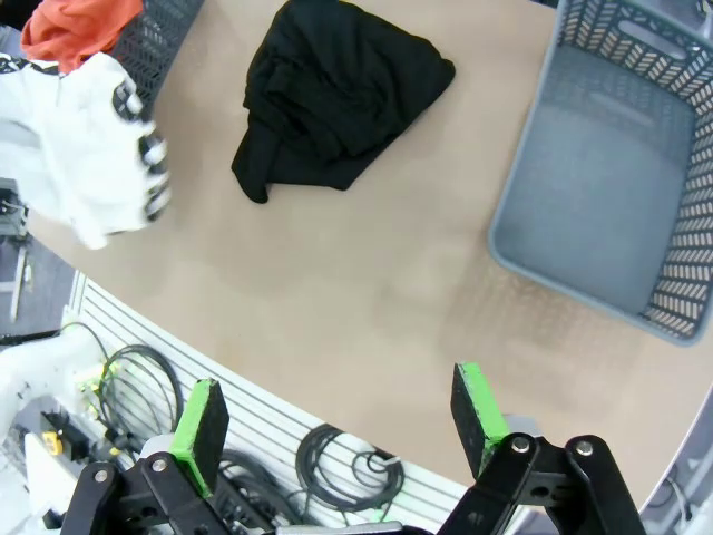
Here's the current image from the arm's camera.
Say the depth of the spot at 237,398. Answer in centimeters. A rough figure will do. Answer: 68
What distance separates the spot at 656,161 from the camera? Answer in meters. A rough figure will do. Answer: 0.37
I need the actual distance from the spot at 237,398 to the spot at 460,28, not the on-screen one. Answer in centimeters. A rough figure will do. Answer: 67
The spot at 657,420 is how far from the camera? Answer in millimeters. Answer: 379
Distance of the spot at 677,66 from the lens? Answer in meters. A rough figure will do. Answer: 0.30
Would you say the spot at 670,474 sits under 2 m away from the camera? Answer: Yes
